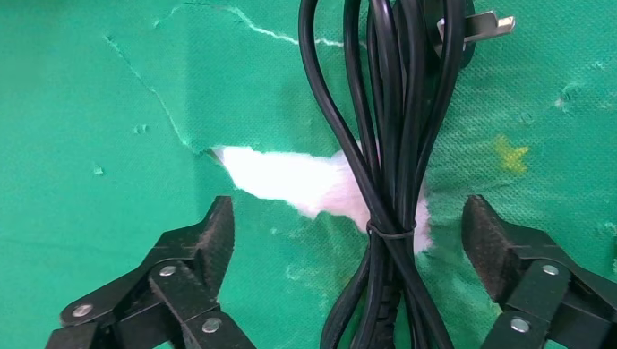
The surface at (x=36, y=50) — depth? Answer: 23.1cm
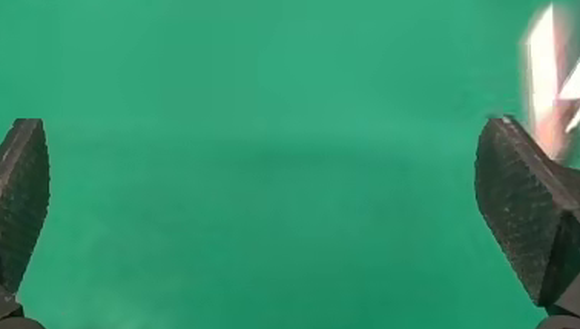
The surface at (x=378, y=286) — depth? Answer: 32.7cm
